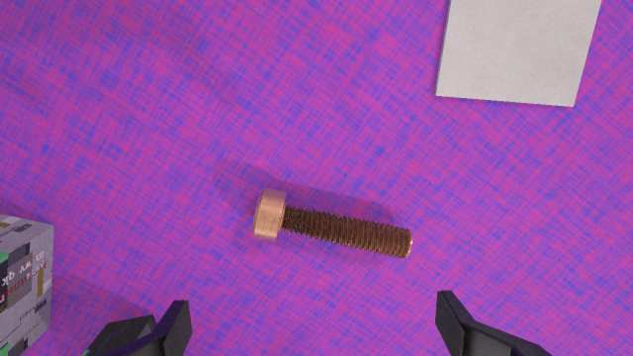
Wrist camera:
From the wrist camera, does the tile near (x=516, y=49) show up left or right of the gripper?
right
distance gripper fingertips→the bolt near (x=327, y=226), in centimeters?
8 cm
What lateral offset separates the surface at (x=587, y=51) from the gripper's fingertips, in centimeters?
right by 16 cm
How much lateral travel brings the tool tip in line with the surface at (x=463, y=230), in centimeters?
right by 10 cm
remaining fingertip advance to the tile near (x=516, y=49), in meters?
0.10 m
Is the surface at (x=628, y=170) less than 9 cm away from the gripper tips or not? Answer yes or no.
no
